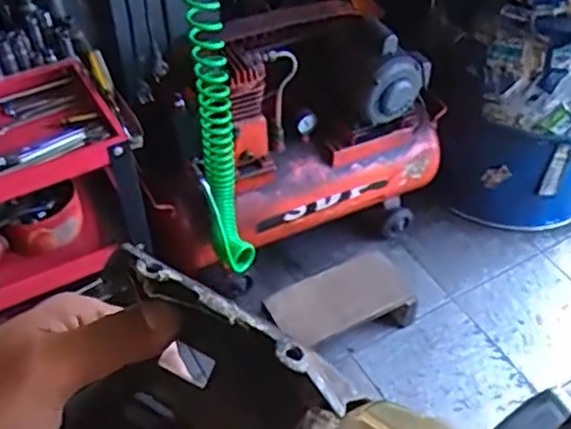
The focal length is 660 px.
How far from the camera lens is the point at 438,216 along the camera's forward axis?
1661 millimetres

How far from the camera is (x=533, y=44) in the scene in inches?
52.10

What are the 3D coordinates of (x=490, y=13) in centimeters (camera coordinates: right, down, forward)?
(42.2, -41.1, 135.7)

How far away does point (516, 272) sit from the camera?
1.59 metres

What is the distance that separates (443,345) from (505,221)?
14.99 inches

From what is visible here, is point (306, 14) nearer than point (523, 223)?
Yes

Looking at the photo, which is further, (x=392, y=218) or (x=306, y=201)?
(x=392, y=218)

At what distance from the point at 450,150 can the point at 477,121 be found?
3.78 inches

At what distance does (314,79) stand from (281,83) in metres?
0.08

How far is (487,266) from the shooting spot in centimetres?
162.0

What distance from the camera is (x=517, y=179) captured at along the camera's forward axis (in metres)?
1.57

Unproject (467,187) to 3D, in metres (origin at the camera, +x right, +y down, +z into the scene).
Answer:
(0.445, -0.066, 1.611)

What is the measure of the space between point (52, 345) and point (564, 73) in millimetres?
1323

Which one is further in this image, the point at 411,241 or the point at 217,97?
the point at 411,241

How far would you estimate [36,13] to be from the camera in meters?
1.17

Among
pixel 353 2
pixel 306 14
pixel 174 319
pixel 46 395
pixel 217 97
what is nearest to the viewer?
pixel 46 395

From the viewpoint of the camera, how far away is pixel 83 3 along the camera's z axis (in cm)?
117.2

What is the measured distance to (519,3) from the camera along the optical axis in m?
1.29

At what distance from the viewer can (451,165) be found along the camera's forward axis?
5.221ft

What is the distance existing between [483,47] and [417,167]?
295 mm

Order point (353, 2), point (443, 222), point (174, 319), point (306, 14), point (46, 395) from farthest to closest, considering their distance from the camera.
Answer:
point (443, 222) > point (353, 2) > point (306, 14) > point (174, 319) > point (46, 395)

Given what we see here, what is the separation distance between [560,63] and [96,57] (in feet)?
2.96

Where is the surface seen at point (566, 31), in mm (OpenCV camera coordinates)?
(552, -357, 1291)
